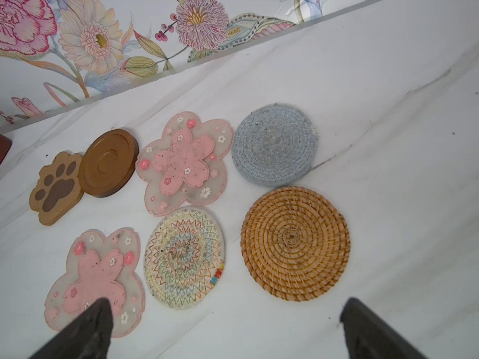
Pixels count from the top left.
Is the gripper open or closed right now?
Open.
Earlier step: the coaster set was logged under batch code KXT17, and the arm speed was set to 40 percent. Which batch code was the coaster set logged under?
KXT17
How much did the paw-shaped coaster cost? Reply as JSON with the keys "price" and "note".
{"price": null, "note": "The photo can't show what it cost."}
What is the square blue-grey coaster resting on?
It's round, and on a white marbled surface.
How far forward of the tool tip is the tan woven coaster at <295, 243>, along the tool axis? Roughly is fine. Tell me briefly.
Around 12 cm forward.
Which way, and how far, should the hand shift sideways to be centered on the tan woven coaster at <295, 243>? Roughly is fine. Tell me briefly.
Roughly 7 cm to the right.
